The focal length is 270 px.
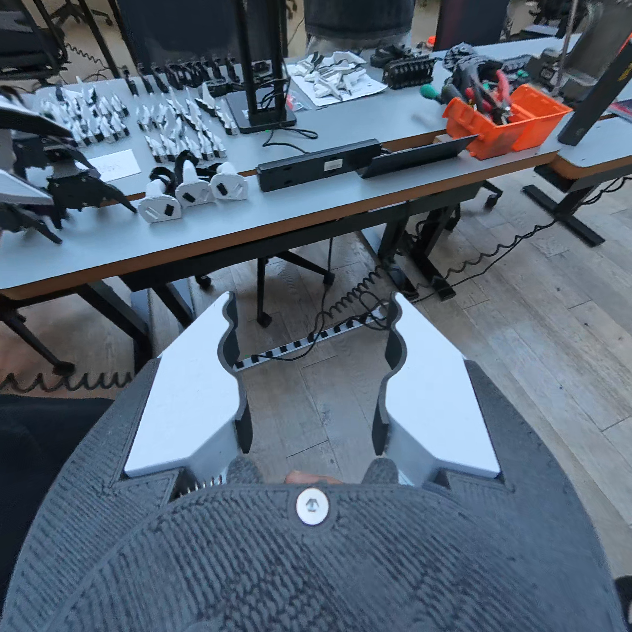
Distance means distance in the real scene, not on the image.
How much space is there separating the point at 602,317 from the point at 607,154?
3.310ft

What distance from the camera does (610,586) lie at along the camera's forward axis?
45 millimetres

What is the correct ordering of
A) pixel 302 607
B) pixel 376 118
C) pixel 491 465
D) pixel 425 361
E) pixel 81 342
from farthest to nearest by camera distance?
pixel 81 342, pixel 376 118, pixel 425 361, pixel 491 465, pixel 302 607

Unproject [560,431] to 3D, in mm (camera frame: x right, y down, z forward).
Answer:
(951, 451, 1076)

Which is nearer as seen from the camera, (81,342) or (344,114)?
(344,114)

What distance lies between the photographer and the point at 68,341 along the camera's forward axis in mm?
1199

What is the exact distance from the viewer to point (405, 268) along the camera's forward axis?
4.819ft

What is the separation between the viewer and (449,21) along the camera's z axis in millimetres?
1175

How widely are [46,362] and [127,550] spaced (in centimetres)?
157.6

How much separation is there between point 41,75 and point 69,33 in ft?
7.535

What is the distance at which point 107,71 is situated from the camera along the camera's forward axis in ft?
8.636

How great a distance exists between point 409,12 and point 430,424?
1.444 metres

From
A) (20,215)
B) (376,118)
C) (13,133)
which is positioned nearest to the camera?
(20,215)

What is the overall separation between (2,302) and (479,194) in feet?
7.763

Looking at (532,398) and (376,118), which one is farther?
(532,398)

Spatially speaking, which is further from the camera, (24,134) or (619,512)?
(619,512)

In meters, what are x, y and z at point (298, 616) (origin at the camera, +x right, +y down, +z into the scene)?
(-0.002, 0.042, 0.038)

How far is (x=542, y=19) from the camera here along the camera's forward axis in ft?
9.429

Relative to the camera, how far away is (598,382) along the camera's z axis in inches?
46.51

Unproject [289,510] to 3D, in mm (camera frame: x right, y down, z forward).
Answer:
(-5, 35, 49)

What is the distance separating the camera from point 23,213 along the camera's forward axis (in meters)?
0.439

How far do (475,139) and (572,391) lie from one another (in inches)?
44.78

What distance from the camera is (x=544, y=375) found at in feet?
3.914
